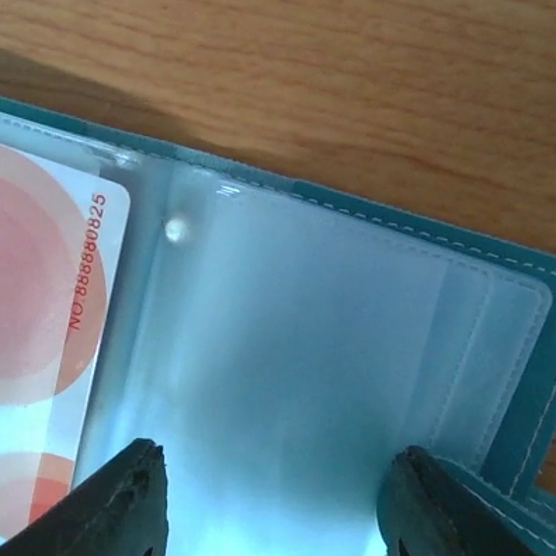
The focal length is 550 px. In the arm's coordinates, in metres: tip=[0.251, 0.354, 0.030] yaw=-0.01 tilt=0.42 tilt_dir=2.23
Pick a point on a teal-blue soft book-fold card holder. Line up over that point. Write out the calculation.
Teal-blue soft book-fold card holder: pixel (537, 367)
Spot straight below the gripper: (304, 431)
Gap right in the image ~ 0.043 m
Gap up in the image ~ 0.015 m
Image right, in the arm's axes = (cos(yaw), sin(yaw)) = (cos(-0.01), sin(-0.01)) = (1.000, -0.010)
Image up, in the arm's axes = (-sin(yaw), cos(yaw)) = (0.010, 1.000)
Move = gap right * image right + gap up * image up = 0.043 * (1.000, -0.010) + 0.015 * (0.010, 1.000) = (0.043, 0.015) m
Target = tip + move = (0.251, 0.354) + (0.043, 0.015) = (0.294, 0.369) m
Distance to move = sqrt(0.043**2 + 0.015**2) = 0.046 m
Lined up before the move (within 0.02 m)? 0.046 >= 0.02, so no
